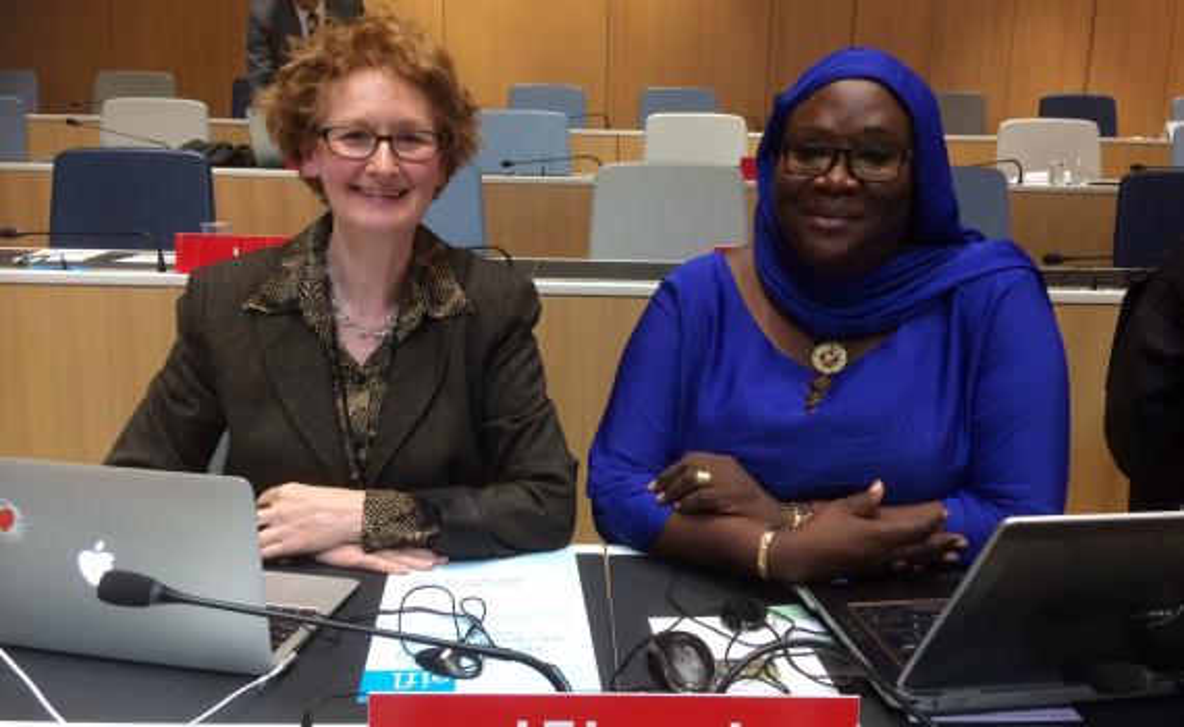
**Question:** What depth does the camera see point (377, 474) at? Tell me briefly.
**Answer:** Point (377, 474) sits about 168 cm away.

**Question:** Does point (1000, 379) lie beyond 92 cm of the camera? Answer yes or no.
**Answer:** Yes.

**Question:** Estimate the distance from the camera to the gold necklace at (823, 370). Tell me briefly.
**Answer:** It's about 169 cm away.

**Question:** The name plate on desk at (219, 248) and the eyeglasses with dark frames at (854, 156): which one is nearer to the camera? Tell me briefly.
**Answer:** The eyeglasses with dark frames.

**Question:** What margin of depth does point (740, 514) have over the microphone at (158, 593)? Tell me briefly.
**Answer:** Around 32 cm deeper.

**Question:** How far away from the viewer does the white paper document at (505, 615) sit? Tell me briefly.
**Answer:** Somewhere near 144 cm.

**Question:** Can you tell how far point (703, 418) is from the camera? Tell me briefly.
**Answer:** About 170 cm.

